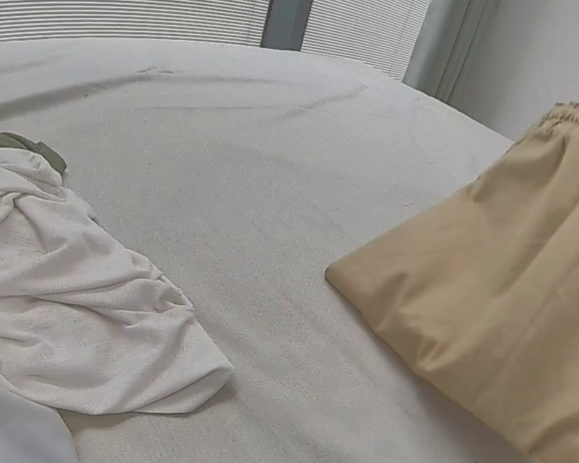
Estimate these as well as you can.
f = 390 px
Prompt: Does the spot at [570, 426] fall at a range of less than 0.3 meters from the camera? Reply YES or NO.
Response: YES

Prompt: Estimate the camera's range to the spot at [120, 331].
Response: Estimated at 0.205 meters.

